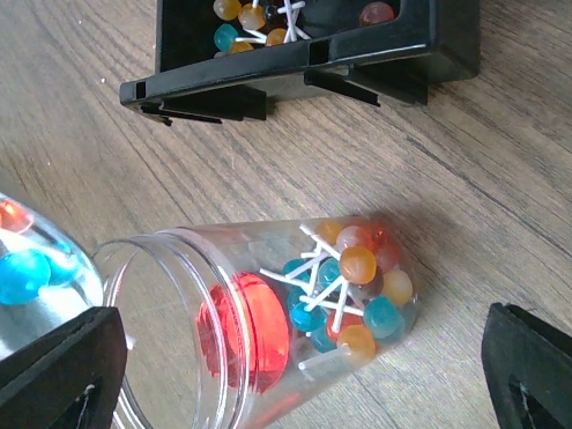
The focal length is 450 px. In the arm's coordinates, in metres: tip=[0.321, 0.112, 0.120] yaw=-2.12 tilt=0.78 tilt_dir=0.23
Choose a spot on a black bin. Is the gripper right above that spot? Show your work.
Black bin: at (430, 45)
Going straight down, the gripper lands at: (456, 274)
Gap right in the image ≈ 0.019 m (as if seen from straight overhead; perspective puts the point's pixel left of the landing spot)
Gap up in the image ≈ 0.068 m
Image right, in the arm's axes = (cos(yaw), sin(yaw)) = (cos(-2.12), sin(-2.12)) = (-0.522, -0.853)
Image up, in the arm's axes = (-sin(yaw), cos(yaw)) = (0.853, -0.522)
Move = gap right · image right + gap up · image up = 0.019 · (-0.522, -0.853) + 0.068 · (0.853, -0.522) = (0.048, -0.052) m
New position = tip + move = (0.321, 0.112) + (0.048, -0.052) = (0.369, 0.060) m
Distance to move = √(0.048² + (-0.052)²) = 0.071 m
Lined up (within 0.02 m)? 0.071 ≥ 0.02, so no
